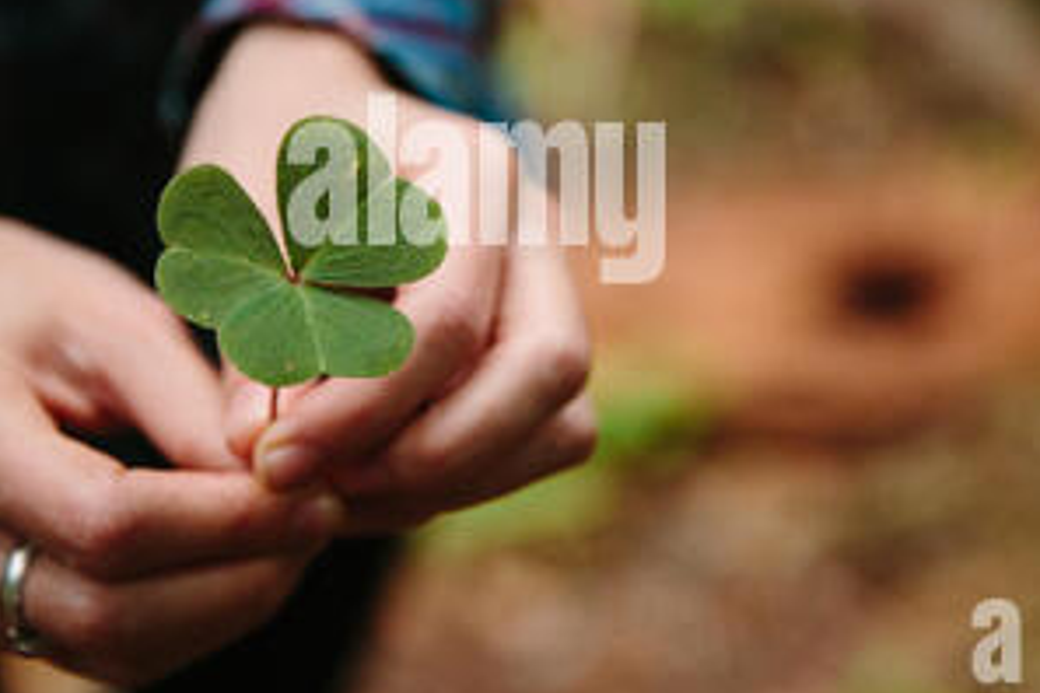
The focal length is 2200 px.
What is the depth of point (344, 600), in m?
0.580
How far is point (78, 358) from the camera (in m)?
0.399
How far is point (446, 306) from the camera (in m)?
0.379
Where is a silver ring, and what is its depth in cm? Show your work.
Pixel: (15, 596)
Opposite edges: (15, 547), (22, 652)
Size in pixels = sqrt((22 - 15)^2 + (652 - 547)^2) = 105 px
True size: about 1.9 cm
Distance = focal length * true size / size in pixels = 2200 * 1.9 / 105 = 39.8 cm
